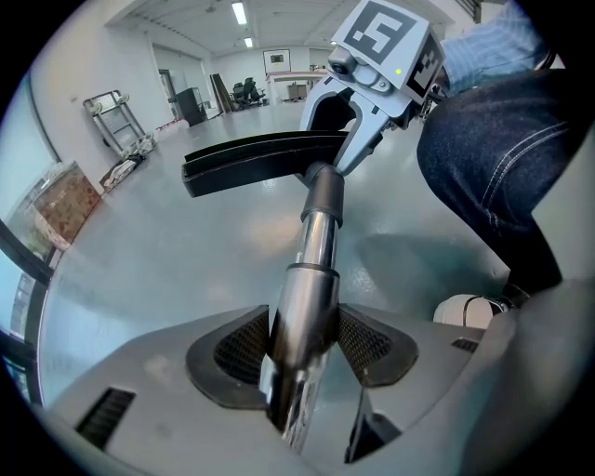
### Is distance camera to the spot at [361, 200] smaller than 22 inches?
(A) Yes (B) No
A

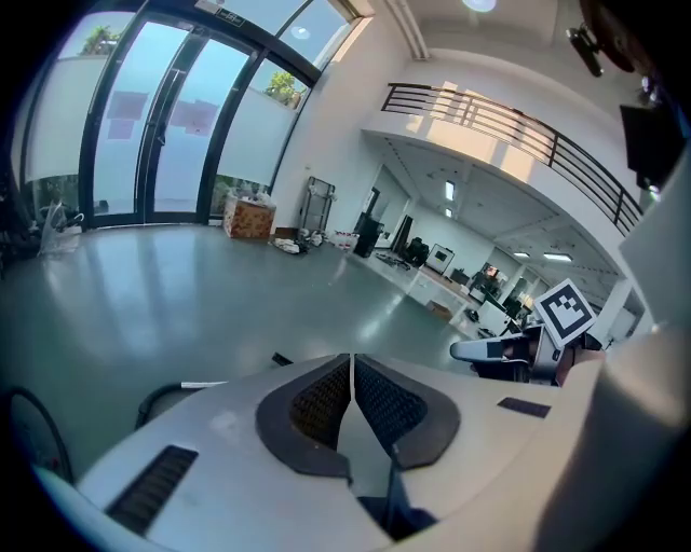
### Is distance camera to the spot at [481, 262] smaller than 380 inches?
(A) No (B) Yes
B

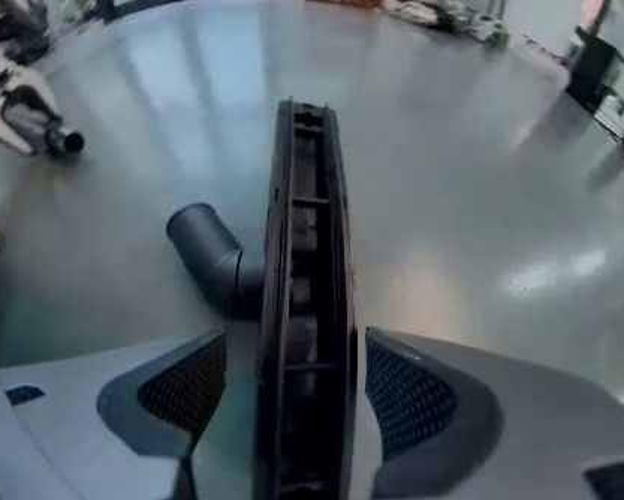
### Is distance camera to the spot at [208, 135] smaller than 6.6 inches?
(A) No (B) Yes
A

